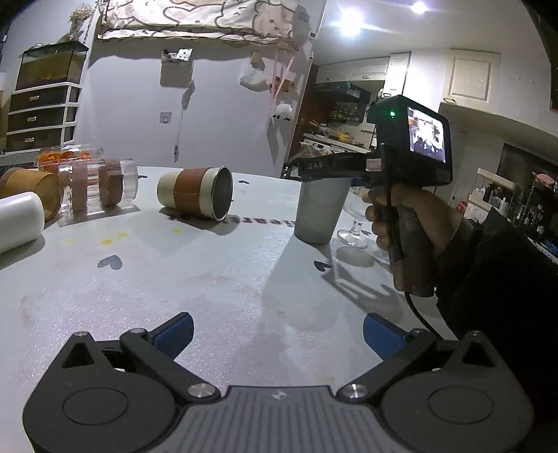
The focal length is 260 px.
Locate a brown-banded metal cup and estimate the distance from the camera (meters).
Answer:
(195, 195), 0.343 meters

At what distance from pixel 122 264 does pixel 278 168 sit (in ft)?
4.082

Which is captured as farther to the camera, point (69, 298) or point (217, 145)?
point (217, 145)

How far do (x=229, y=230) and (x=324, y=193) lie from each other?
14.5 cm

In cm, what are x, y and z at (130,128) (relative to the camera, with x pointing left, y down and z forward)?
(70.2, -59.9, 98.7)

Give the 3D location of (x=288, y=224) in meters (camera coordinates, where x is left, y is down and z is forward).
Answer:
(-0.019, -0.050, 0.440)

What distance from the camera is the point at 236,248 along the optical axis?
1.066 ft

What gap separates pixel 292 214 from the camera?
496mm

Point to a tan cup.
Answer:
(33,187)

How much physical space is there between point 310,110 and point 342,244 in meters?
3.494

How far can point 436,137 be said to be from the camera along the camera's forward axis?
0.160m

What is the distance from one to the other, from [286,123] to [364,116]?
2129 mm

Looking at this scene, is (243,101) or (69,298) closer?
(69,298)

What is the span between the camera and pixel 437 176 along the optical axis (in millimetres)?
171

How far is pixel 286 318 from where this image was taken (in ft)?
0.758

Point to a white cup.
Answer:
(19, 220)

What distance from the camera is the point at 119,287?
0.207m

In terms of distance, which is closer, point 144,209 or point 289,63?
point 144,209

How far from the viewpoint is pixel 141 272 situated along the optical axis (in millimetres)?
236

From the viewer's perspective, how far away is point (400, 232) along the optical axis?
0.195 m
